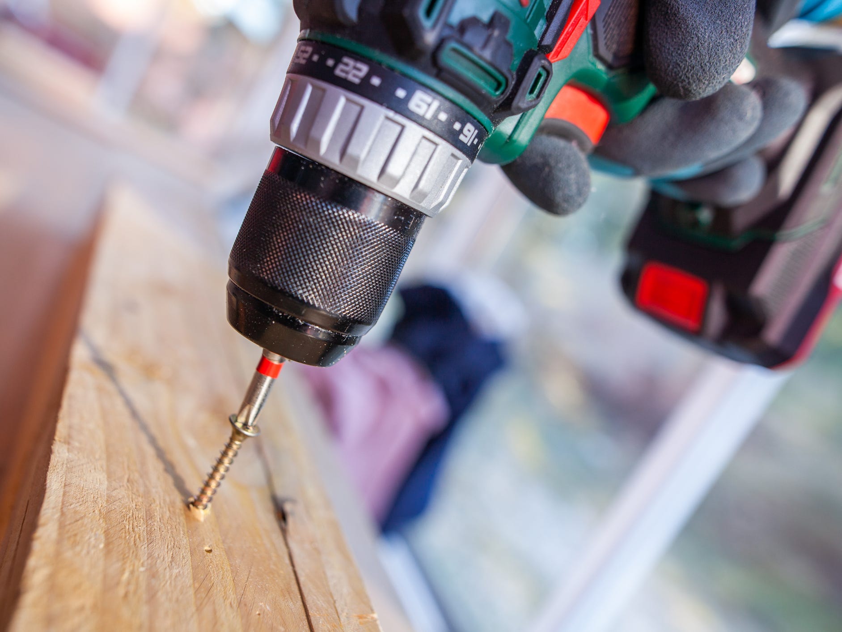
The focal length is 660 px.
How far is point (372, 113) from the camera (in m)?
0.14
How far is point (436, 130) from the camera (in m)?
0.15
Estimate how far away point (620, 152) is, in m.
0.20
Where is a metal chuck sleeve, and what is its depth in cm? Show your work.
Position in the image: (315, 260)
Edges: (278, 353), (349, 178)
Span in the image = √((349 - 278)² + (353 - 178)²) = 189 px
True span ≈ 4.4 cm
Depth = focal length · true span / span in the image = 660 · 4.4 / 189 = 15.4 cm
